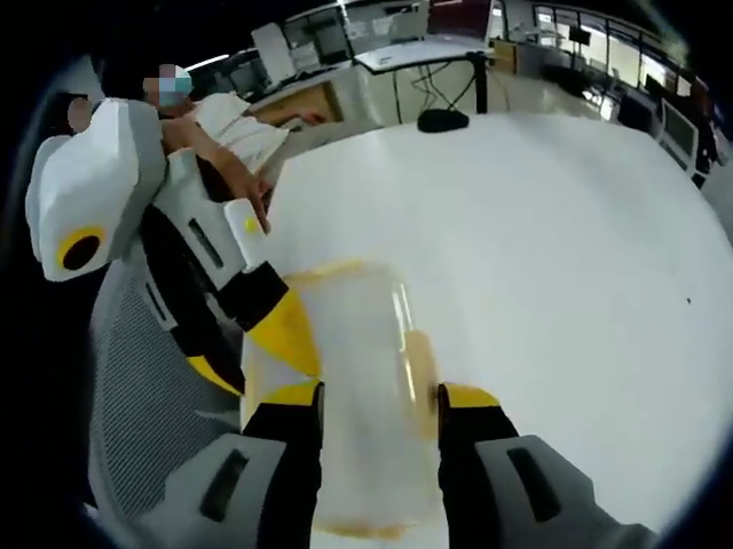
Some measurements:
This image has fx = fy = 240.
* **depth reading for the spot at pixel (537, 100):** 1490 mm
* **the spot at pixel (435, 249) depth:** 242 mm
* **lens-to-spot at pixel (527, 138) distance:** 321 mm
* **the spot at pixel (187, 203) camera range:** 78 mm
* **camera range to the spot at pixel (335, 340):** 218 mm
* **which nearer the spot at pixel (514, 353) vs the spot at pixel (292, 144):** The spot at pixel (514, 353)
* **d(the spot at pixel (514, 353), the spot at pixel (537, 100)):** 2687 mm
